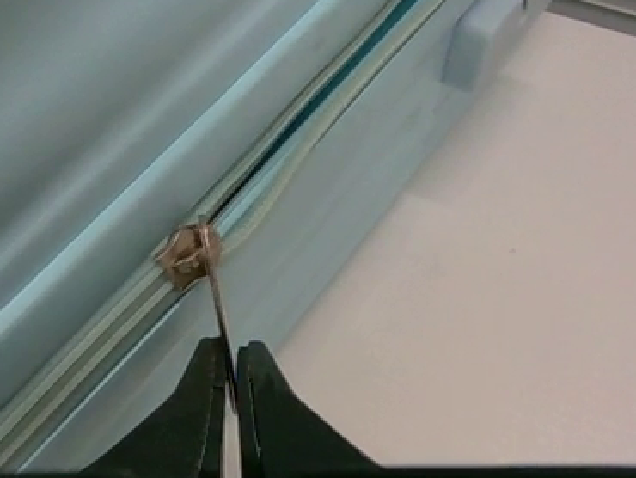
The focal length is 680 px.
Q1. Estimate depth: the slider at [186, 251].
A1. Approx. 0.149 m.

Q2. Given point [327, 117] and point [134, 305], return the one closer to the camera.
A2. Point [134, 305].

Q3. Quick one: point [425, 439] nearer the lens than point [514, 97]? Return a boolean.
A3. True

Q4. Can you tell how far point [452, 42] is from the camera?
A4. Approx. 0.226 m.

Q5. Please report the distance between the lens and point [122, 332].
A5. Approx. 0.143 m.

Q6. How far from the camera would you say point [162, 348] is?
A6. Approx. 0.157 m.

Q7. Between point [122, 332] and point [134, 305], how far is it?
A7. Approx. 0.007 m.

